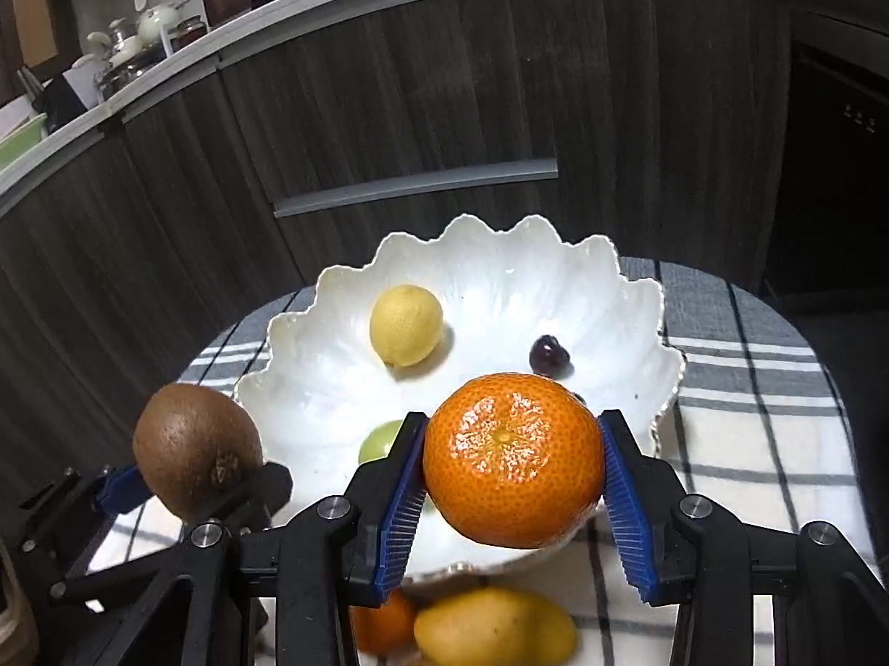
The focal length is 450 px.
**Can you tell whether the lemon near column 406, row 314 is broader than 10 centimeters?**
nope

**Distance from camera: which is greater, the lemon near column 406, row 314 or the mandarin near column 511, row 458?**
the lemon

